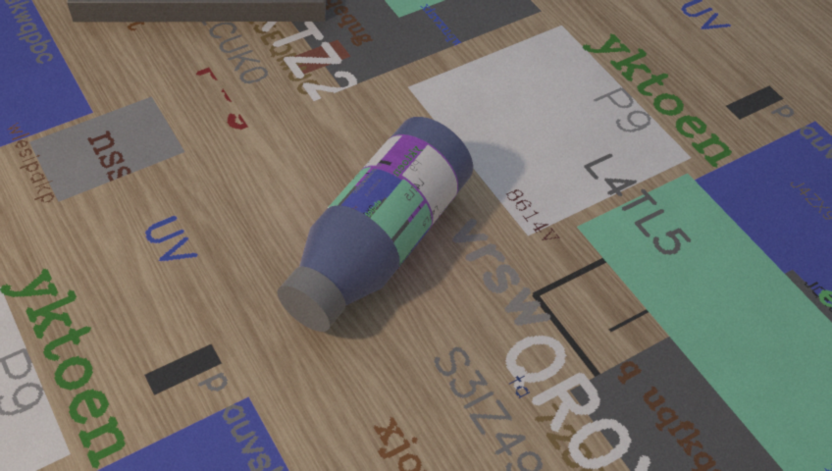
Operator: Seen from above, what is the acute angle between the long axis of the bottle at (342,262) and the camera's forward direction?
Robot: Approx. 31 deg.
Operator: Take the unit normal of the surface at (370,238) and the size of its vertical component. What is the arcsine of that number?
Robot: Approx. 59 deg.
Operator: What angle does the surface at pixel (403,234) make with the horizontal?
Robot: Approx. 61 deg.
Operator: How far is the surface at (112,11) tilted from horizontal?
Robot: Approx. 90 deg.
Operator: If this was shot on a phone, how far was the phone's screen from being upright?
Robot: Approx. 53 deg.
